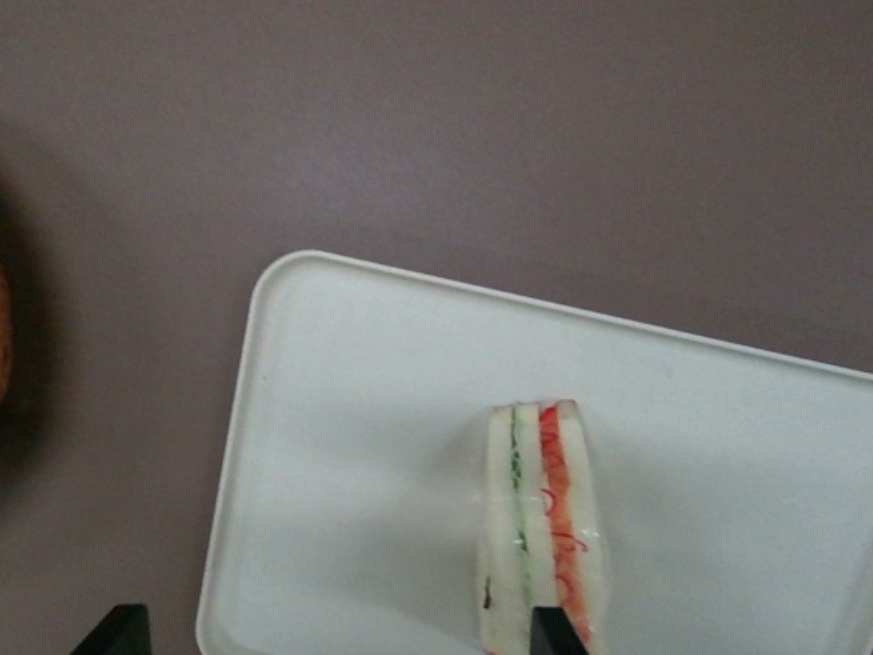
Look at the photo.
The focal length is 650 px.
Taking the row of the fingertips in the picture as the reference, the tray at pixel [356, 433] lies above it.
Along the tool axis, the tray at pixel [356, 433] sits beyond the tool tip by 0.214 m.
